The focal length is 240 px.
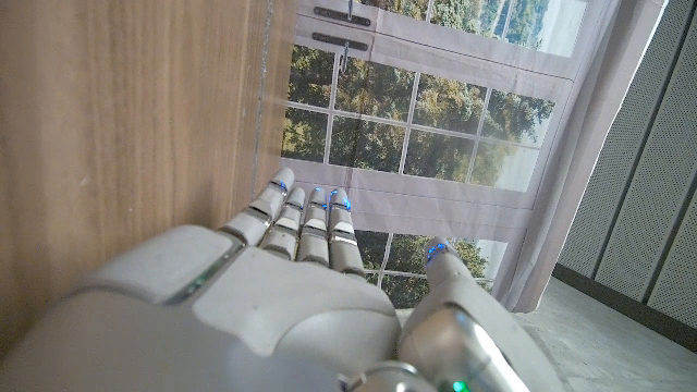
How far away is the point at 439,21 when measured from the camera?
0.568 m

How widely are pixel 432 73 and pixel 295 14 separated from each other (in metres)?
0.332

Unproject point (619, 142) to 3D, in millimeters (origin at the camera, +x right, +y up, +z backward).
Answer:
(1188, 256, -1089)

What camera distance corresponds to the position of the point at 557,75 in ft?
2.086

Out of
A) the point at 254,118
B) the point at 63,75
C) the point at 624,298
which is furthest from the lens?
the point at 624,298

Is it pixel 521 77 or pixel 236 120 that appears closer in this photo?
pixel 236 120

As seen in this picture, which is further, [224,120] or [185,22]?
[224,120]

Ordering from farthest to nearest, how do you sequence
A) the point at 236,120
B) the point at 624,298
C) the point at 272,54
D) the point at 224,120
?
the point at 624,298 > the point at 272,54 > the point at 236,120 > the point at 224,120

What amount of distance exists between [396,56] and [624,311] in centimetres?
141.9

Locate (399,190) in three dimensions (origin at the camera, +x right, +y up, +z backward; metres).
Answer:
(0.124, 0.035, -0.648)

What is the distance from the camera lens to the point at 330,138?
0.592 m

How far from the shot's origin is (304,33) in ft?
1.746

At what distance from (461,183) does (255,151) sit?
21.81 inches

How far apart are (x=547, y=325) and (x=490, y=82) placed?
79.6cm

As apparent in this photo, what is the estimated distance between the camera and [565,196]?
2.324 ft

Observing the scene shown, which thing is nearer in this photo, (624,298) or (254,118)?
(254,118)

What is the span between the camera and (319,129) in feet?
1.912

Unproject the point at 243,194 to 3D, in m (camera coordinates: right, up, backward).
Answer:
(-0.133, 0.011, -0.299)

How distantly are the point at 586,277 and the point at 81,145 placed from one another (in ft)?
5.641

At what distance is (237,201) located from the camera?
276 millimetres

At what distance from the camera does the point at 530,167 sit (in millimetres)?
693

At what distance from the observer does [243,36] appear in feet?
0.723
